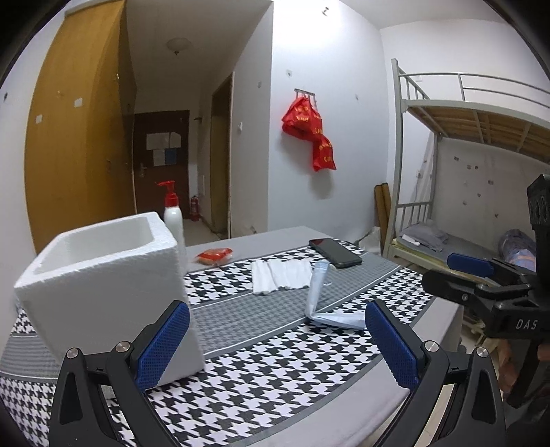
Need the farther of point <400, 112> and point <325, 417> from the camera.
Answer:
Point <400, 112> is deeper.
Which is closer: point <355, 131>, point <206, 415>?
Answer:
The closer one is point <206, 415>.
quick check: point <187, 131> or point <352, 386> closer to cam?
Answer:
Point <352, 386> is closer to the camera.
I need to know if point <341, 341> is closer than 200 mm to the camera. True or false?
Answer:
false
